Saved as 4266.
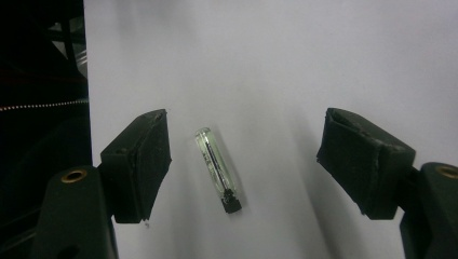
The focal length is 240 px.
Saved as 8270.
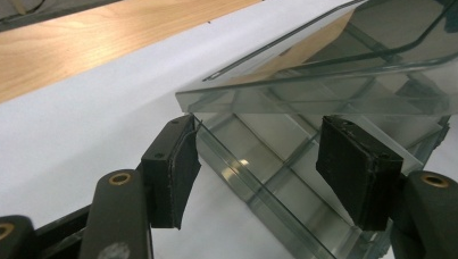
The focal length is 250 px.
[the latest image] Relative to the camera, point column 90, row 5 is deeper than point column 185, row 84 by 1067 mm.
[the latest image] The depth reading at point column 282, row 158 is 191 mm.
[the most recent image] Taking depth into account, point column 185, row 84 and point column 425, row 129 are 201 mm apart.
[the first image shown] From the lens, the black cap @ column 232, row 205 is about 124 mm away.
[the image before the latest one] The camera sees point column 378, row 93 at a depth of 126 mm.
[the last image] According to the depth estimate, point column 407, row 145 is 209 mm from the camera.
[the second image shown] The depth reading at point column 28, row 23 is 1144 mm.
